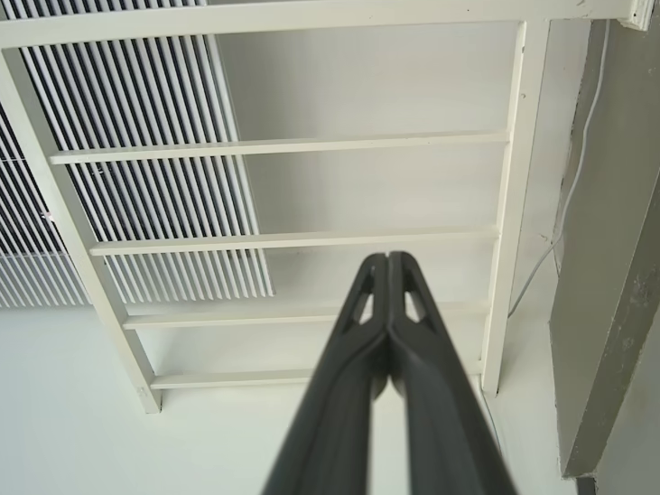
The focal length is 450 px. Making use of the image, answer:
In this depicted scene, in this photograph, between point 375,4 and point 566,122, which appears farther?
point 566,122

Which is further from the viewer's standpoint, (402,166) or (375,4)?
(402,166)

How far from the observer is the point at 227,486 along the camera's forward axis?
1085 millimetres

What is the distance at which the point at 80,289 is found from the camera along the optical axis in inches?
48.25

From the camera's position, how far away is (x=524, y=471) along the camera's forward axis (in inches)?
39.38

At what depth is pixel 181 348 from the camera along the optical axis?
1.13 m

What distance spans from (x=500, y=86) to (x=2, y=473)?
1.50m

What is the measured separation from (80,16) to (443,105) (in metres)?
0.67

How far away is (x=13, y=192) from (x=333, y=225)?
73.6cm

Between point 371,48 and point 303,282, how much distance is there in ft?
1.91

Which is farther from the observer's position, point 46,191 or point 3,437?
point 3,437

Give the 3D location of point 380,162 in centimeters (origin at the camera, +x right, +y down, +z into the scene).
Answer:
(11.8, -19.6, 100.6)

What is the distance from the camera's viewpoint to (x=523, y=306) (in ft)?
3.48

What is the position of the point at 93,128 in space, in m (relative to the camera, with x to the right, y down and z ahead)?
(-0.422, -0.214, 0.825)

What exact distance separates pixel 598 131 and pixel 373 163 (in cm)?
46.7

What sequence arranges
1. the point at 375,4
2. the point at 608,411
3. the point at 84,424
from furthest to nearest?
the point at 84,424
the point at 608,411
the point at 375,4

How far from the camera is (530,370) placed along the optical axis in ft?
3.42

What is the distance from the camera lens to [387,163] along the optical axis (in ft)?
3.30

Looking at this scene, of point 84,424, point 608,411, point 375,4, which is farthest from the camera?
point 84,424

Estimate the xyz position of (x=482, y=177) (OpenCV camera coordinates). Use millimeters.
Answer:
(359, -163, 1003)

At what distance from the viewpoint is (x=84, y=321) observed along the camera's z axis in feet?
4.09

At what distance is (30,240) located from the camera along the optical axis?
44.95 inches

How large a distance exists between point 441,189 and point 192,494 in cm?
93.0
